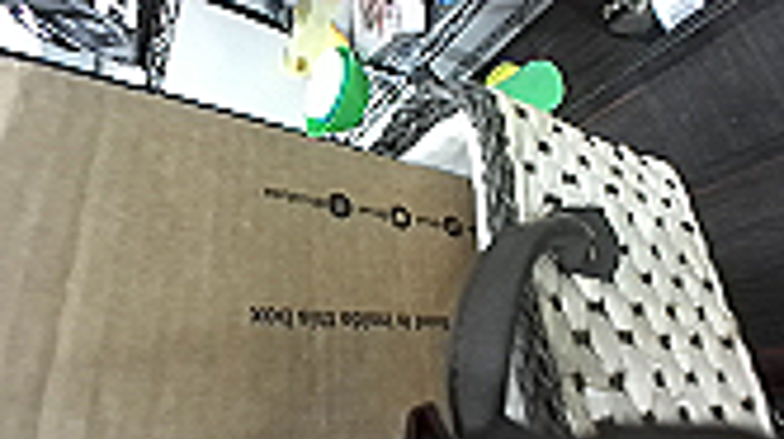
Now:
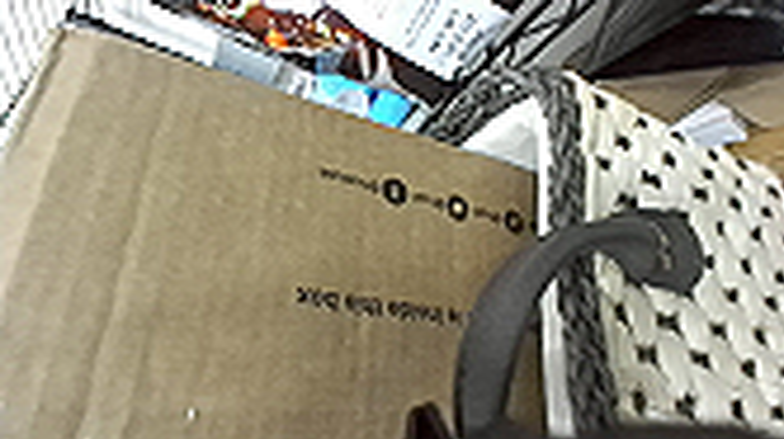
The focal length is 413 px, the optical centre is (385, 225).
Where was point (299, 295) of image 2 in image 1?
[252, 314]
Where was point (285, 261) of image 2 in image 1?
[237, 283]
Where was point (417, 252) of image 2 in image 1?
[367, 262]
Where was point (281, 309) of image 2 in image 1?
[234, 330]
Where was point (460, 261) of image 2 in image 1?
[406, 268]
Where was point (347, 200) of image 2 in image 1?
[293, 217]
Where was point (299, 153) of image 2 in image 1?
[243, 174]
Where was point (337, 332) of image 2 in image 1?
[293, 348]
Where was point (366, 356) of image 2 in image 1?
[325, 368]
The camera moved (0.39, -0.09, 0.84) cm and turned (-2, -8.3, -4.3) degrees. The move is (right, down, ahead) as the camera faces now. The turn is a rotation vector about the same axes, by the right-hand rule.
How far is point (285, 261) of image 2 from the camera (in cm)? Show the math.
In image 1: (237, 283)
Lens distortion: small
Corrected for the turn = (237, 283) rotated by (2, 8.3, 4.3) degrees = (299, 258)
Disparity in x = 299 − 285 = 14 px
Pixels from centre = 299 − 385 = -86 px
Depth = (focal length × move right − pixels from centre × move ahead) ÷ disparity = (413 × 0.39 − (-86) × 0.84) ÷ 14 = (161.07 − (-72.24)) ÷ 14 = 233.31 ÷ 14 = 16.7 cm
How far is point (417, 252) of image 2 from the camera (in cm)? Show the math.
In image 1: (367, 262)
Lens distortion: small
Corrected for the turn = (367, 262) rotated by (2, 8.3, 4.3) degrees = (425, 248)
Disparity in x = 425 − 417 = 8 px, too small to triangulate
Estimated depth ≈ 19.6 cm
